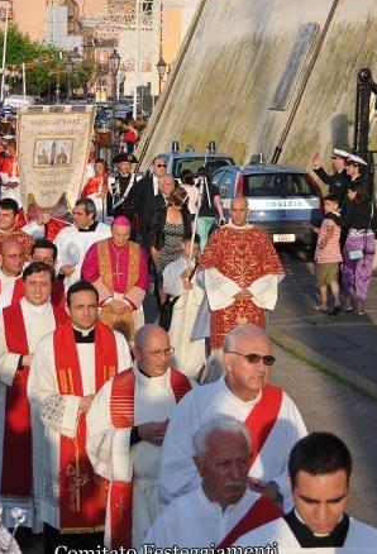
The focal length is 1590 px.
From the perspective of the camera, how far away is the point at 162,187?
61.5ft

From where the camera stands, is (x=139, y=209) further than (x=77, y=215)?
Yes

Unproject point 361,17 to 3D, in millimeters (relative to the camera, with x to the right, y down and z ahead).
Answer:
(2964, -4459, 27255)

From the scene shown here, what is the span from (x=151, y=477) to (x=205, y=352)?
5343 mm

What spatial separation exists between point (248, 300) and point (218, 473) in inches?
275

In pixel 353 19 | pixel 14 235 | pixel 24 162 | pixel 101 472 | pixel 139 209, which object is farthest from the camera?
pixel 353 19

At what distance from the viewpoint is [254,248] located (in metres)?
12.5

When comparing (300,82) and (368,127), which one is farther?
(300,82)

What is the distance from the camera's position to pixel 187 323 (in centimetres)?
1206

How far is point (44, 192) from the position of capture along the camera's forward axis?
15.4 metres

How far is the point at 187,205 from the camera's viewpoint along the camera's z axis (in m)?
19.3

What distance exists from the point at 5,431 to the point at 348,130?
672 inches

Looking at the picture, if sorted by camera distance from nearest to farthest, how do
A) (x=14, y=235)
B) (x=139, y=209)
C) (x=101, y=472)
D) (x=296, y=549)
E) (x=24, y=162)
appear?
1. (x=296, y=549)
2. (x=101, y=472)
3. (x=14, y=235)
4. (x=24, y=162)
5. (x=139, y=209)

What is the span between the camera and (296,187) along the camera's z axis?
2413cm

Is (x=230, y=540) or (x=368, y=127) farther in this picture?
(x=368, y=127)

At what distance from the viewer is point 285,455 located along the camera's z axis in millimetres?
6797

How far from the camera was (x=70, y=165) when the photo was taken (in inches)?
613

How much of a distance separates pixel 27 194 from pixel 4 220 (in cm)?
275

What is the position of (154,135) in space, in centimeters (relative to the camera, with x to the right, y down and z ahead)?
(-87, -365, 4107)

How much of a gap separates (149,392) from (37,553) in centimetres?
218

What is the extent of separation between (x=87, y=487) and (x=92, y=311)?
0.91 meters

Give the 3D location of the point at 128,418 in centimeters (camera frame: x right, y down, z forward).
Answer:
(-28, 66, 744)

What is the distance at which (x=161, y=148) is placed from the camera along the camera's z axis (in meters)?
39.6
